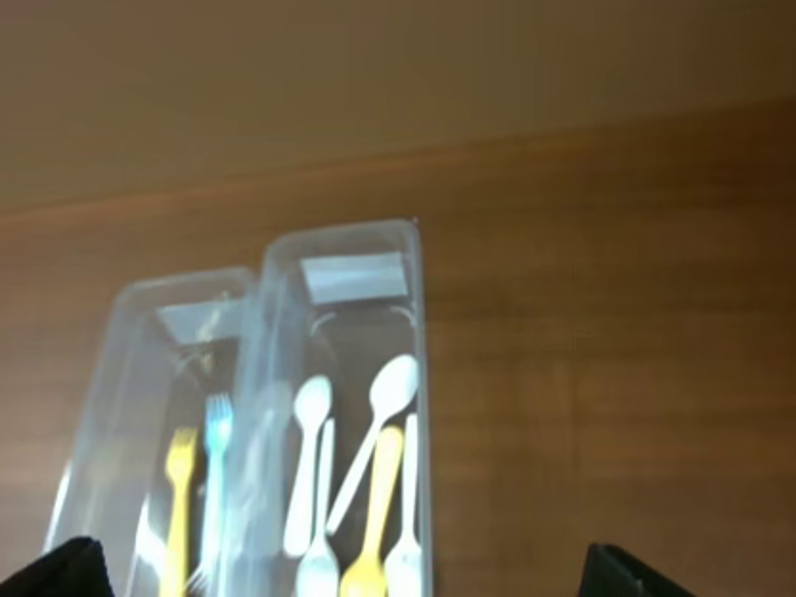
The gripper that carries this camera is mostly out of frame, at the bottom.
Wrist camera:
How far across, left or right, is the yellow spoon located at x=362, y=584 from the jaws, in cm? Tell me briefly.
I'd say 1.3 cm to the right.
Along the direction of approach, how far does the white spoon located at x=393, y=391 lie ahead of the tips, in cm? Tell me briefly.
I'd say 39.7 cm.
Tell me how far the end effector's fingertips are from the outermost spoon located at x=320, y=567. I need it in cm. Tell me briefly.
The outermost spoon located at x=320, y=567 is 39.5 cm away.
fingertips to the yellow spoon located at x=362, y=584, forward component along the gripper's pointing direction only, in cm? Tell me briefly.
26.3 cm ahead.
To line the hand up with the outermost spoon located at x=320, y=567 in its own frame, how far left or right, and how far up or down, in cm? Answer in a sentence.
The gripper should go 1.9 cm to the left and 27.6 cm down.
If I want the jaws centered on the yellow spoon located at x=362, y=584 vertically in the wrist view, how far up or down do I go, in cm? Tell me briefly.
About 27.4 cm down.
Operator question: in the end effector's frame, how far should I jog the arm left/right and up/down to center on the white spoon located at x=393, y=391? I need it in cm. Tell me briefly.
Move 4.1 cm to the right and 18.9 cm down.
